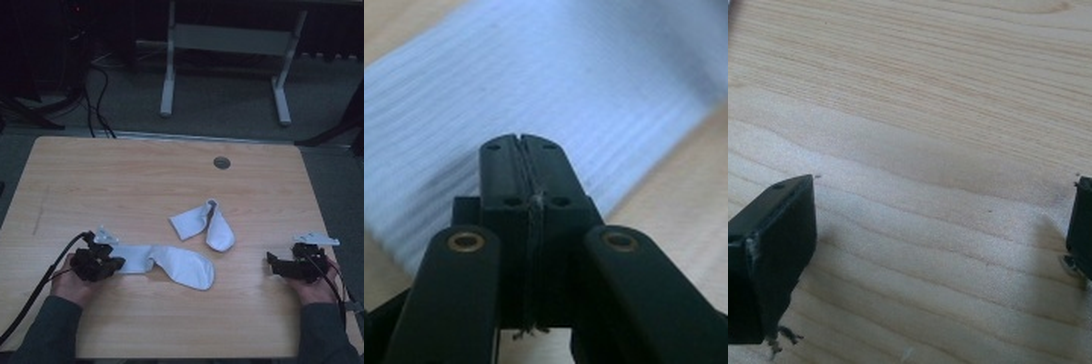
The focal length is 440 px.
Q1. Estimate the camera's range to the ribbed cuff at [523, 69]. Report lengths in cm.
A1. Estimated at 12.6 centimetres.

Q2. how far away is the point at [455, 37] from the camera in this shot
Report lengths in cm.
A2. It's roughly 12.4 centimetres from the lens.

Q3. Am I right that the point at [668, 13] is closer to the camera than the point at [580, 302], or not? Reply YES or NO.
A3. NO.

Q4. the depth at the point at [654, 41] in cm?
A4. Estimated at 13.9 centimetres.

